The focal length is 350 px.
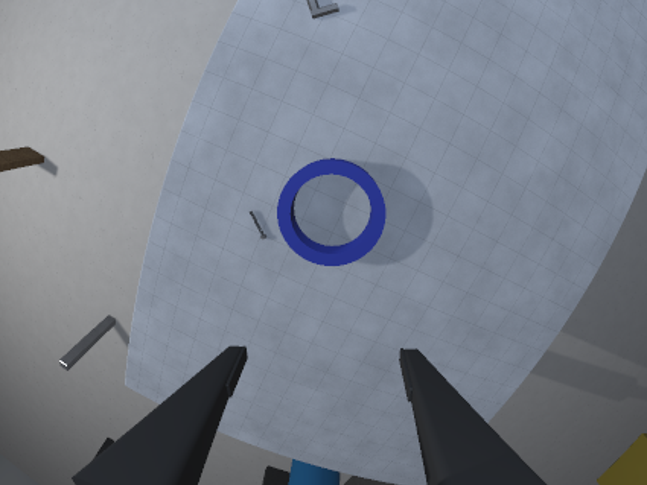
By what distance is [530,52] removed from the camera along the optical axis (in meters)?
0.279

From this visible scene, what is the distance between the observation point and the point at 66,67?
114.0 centimetres

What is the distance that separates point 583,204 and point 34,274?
7.322 ft

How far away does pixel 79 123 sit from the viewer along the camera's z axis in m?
1.217

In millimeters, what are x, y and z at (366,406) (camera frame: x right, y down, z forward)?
(53, 216, 424)

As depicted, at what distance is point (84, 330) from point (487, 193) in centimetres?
197.2

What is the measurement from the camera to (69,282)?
1464 mm

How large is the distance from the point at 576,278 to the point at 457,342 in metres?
0.171

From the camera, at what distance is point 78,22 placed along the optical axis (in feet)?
3.520

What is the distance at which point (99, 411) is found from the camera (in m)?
1.756

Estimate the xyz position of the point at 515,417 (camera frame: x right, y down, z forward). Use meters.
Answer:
(1.026, 0.971, 1.552)

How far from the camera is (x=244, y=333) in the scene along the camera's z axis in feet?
1.308

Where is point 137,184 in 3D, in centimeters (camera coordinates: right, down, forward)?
(-76.0, -22.8, 128.4)

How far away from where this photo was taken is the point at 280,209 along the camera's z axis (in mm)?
325

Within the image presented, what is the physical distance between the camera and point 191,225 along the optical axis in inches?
14.24

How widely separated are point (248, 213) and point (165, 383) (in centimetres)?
28.7
